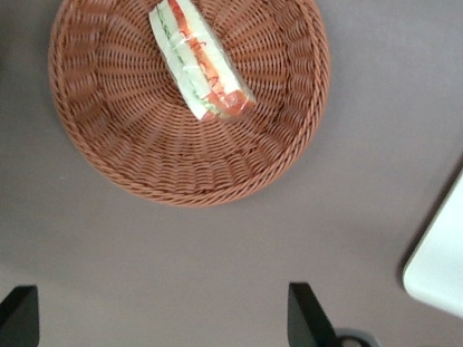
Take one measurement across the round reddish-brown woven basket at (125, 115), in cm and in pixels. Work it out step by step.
Physical size: about 29.2 cm
Edge pixels: (49, 65), (328, 65)
Apparent size = 328 - 49 = 279 px
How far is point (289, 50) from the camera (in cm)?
48.3
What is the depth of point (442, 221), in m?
0.54
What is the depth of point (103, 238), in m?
0.56
